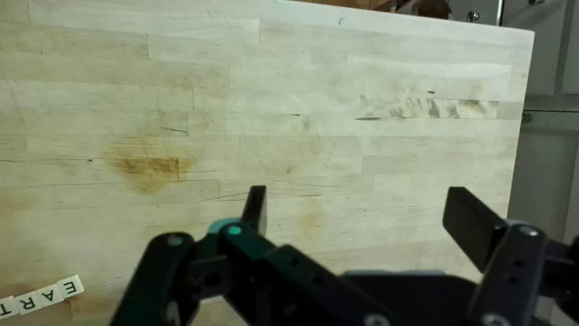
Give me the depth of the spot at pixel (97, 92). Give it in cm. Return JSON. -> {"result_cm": 30}
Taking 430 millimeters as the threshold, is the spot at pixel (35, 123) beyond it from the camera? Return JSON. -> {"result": false}
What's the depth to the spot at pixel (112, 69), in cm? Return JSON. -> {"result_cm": 30}
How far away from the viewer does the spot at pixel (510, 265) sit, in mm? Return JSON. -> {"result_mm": 89}
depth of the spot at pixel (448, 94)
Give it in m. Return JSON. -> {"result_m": 0.41}
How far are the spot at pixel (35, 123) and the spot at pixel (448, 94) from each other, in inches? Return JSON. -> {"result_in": 17}
